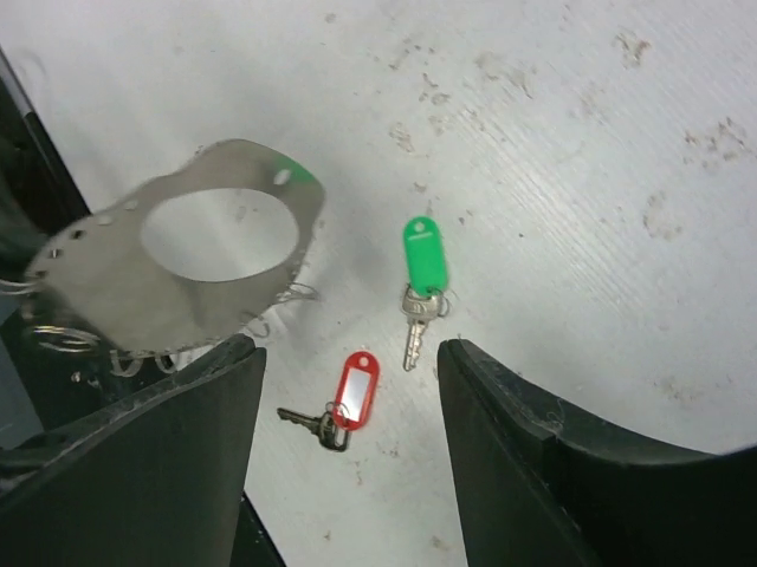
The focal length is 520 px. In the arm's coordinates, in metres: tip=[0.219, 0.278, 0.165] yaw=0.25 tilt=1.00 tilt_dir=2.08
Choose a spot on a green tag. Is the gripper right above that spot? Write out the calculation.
Green tag: pixel (422, 236)
Going straight down, the gripper lands at: (456, 332)
Offset right in the picture ≈ -0.019 m
Offset up in the picture ≈ 0.058 m
Picture right, in the arm's axes = (cos(yaw), sin(yaw)) = (cos(0.25), sin(0.25)) = (0.969, 0.247)
Picture up, in the arm's axes = (-sin(yaw), cos(yaw)) = (-0.247, 0.969)
Move = offset right × picture right + offset up × picture up = -0.019 × (0.969, 0.247) + 0.058 × (-0.247, 0.969) = (-0.033, 0.052) m
Target = tip + move = (0.219, 0.278) + (-0.033, 0.052) = (0.186, 0.330) m
Distance to move = √((-0.033)² + 0.052²) = 0.062 m
Lined up (within 0.02 m)? 0.062 ≥ 0.02, so no
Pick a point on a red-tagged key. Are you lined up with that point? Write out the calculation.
Red-tagged key: pixel (360, 375)
Going straight down, the gripper lands at: (456, 332)
Offset right in the picture ≈ -0.060 m
Offset up in the picture ≈ -0.026 m
Picture right, in the arm's axes = (cos(yaw), sin(yaw)) = (cos(0.25), sin(0.25)) = (0.969, 0.247)
Picture up, in the arm's axes = (-sin(yaw), cos(yaw)) = (-0.247, 0.969)
Move = offset right × picture right + offset up × picture up = -0.060 × (0.969, 0.247) + (-0.026) × (-0.247, 0.969) = (-0.052, -0.040) m
Target = tip + move = (0.219, 0.278) + (-0.052, -0.040) = (0.167, 0.238) m
Distance to move = √((-0.052)² + (-0.040)²) = 0.066 m
Lined up (within 0.02 m)? 0.066 ≥ 0.02, so no
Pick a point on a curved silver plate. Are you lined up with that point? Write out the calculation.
Curved silver plate: pixel (157, 313)
Going straight down, the gripper lands at: (456, 332)
Offset right in the picture ≈ -0.084 m
Offset up in the picture ≈ 0.010 m
Picture right, in the arm's axes = (cos(yaw), sin(yaw)) = (cos(0.25), sin(0.25)) = (0.969, 0.247)
Picture up, in the arm's axes = (-sin(yaw), cos(yaw)) = (-0.247, 0.969)
Move = offset right × picture right + offset up × picture up = -0.084 × (0.969, 0.247) + 0.010 × (-0.247, 0.969) = (-0.084, -0.011) m
Target = tip + move = (0.219, 0.278) + (-0.084, -0.011) = (0.135, 0.267) m
Distance to move = √((-0.084)² + (-0.011)²) = 0.085 m
Lined up (within 0.02 m)? 0.085 ≥ 0.02, so no
